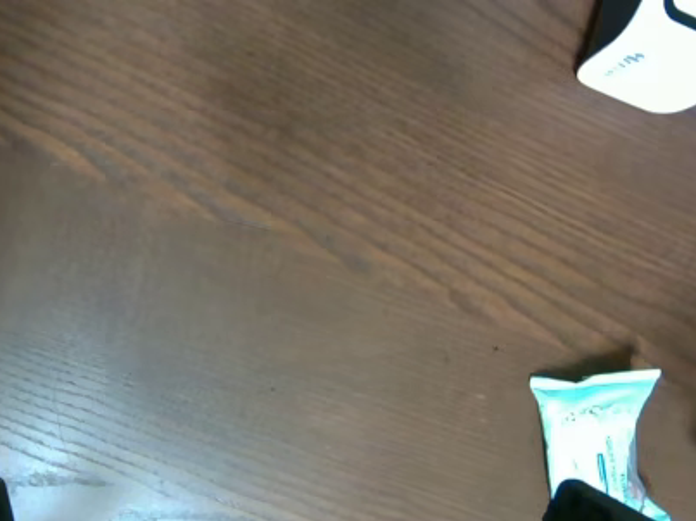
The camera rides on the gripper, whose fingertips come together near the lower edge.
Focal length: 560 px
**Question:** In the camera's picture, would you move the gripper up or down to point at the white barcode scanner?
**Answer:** up

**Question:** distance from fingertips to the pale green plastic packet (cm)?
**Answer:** 41.0

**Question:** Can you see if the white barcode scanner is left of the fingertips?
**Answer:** no

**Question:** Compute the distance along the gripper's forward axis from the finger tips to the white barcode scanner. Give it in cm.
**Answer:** 31.8

